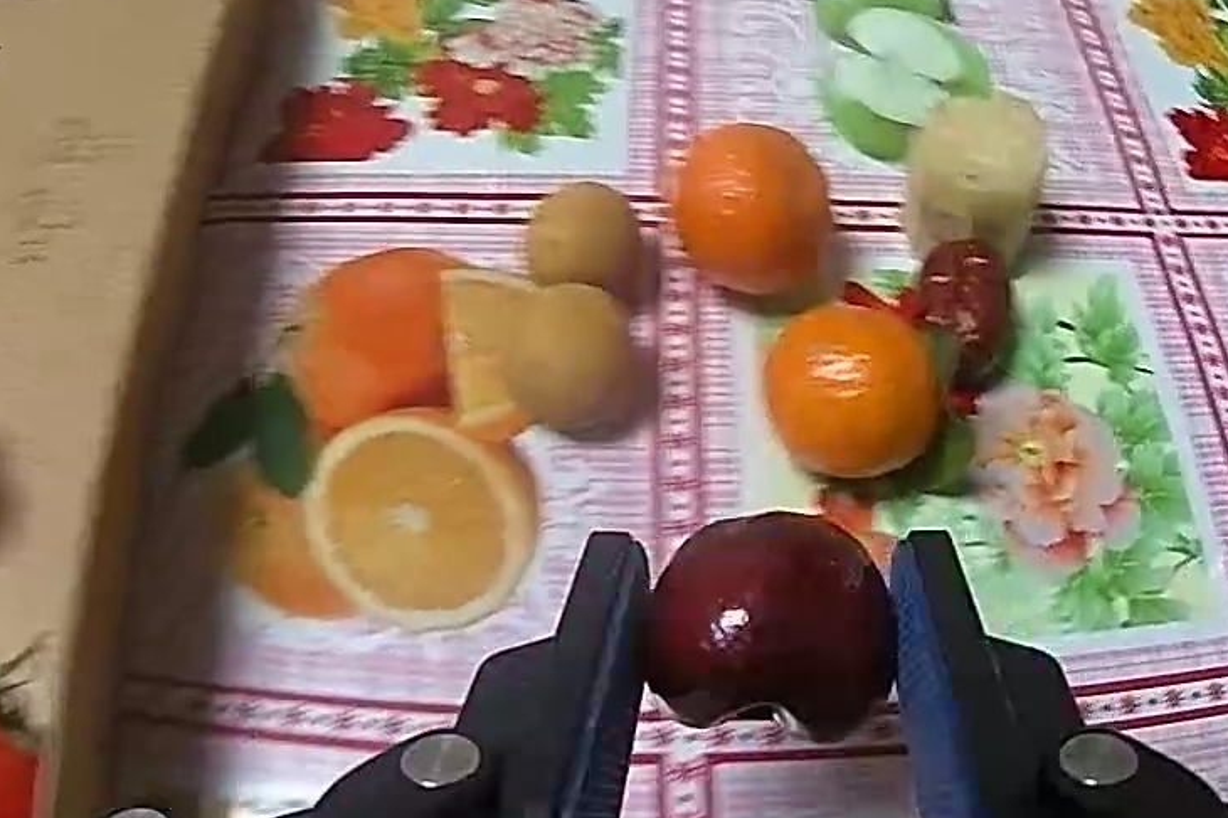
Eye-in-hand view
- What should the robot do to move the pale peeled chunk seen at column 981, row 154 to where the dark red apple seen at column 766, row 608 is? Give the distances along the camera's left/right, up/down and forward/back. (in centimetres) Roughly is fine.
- 5 centimeters to the left; 6 centimeters down; 11 centimeters back
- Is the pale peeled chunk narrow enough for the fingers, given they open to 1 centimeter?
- no
